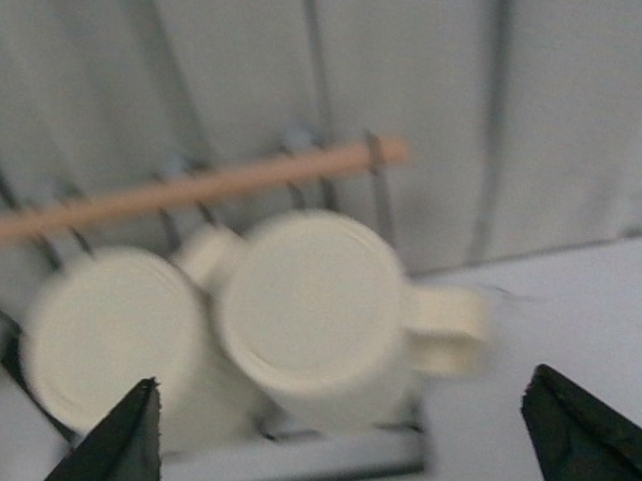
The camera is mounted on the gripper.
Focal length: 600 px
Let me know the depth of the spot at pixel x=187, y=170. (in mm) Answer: 324 millimeters
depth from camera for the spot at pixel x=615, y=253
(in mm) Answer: 435 millimeters
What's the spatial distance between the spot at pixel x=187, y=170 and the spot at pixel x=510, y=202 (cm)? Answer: 20.4 centimeters
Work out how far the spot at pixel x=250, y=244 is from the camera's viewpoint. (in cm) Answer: 25.4 centimeters
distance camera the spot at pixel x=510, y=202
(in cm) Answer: 38.9 centimeters
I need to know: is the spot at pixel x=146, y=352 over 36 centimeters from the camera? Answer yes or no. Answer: No
